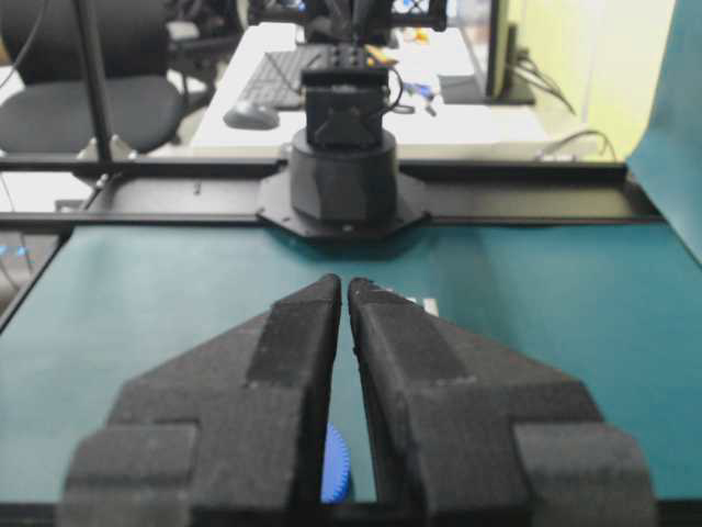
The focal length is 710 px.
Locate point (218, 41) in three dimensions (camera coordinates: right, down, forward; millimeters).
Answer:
(-530, -965, 2959)

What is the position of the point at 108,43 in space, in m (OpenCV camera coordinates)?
(-0.722, -0.697, 2.157)

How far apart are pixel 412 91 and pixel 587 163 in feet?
1.447

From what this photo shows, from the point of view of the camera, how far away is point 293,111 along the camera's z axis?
1.186 m

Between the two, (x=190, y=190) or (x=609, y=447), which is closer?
(x=609, y=447)

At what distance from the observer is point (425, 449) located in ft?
0.270

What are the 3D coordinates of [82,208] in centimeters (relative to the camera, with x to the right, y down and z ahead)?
(-31.3, -7.8, 84.7)

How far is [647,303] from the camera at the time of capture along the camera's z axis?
26.91 inches

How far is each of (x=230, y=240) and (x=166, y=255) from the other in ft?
0.236

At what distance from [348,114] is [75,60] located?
178.8cm

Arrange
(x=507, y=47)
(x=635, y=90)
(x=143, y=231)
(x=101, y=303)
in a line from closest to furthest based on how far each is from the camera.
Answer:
(x=101, y=303), (x=143, y=231), (x=635, y=90), (x=507, y=47)

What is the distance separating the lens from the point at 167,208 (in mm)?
849

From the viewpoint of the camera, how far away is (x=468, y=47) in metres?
1.411

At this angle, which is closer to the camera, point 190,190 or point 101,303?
point 101,303

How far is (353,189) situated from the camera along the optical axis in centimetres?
75.3

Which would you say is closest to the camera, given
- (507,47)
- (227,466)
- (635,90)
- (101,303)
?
(227,466)

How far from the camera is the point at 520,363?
10.1 cm

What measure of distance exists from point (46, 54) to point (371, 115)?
5.942ft

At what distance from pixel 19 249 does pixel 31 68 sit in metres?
1.665

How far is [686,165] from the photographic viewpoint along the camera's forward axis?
0.787 m

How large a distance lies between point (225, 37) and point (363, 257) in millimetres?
2497

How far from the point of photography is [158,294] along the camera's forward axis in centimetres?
68.8

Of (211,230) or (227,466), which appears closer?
(227,466)
